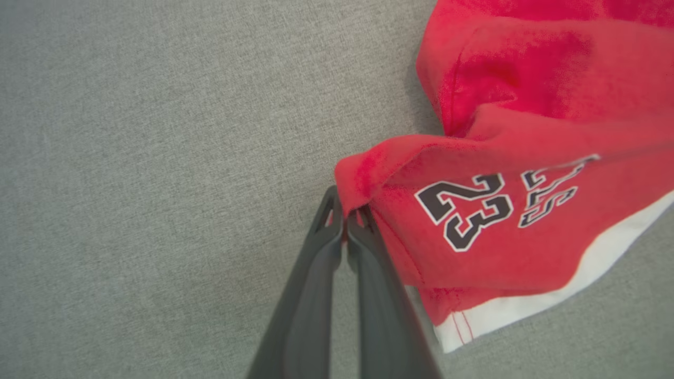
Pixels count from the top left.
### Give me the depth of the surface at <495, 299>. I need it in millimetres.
It's about 133 millimetres away.

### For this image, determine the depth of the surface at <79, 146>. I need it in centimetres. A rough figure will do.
I'd say 16 centimetres.

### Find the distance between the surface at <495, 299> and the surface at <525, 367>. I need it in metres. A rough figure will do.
Looks like 0.05 metres.

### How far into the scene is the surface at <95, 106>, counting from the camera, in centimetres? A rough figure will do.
Looks like 16 centimetres.

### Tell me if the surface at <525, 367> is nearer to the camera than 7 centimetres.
no

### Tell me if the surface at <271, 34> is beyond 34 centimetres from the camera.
no

